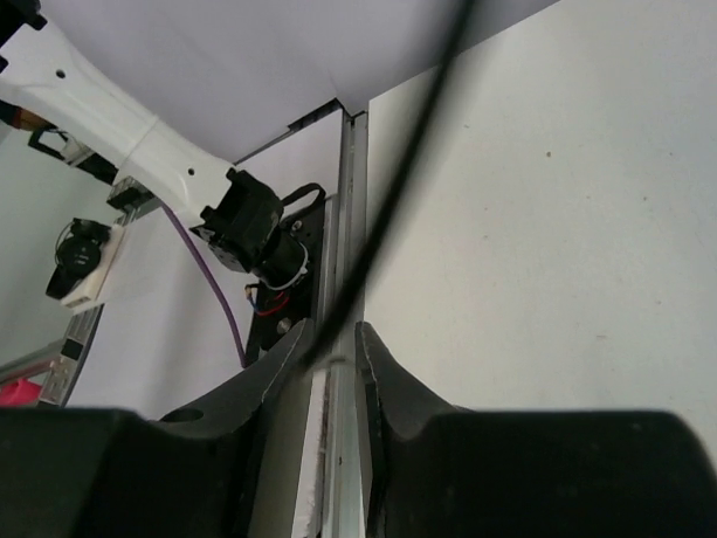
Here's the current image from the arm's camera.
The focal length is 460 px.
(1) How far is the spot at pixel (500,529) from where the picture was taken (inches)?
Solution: Approximately 1.2 in
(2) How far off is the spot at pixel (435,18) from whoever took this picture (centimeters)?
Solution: Approximately 62.7 cm
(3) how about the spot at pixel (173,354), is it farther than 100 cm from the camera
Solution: No
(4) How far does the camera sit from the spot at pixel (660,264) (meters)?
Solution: Approximately 0.336 m
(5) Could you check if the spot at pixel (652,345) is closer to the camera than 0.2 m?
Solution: No
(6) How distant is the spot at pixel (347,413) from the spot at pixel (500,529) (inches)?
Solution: Approximately 15.9 in
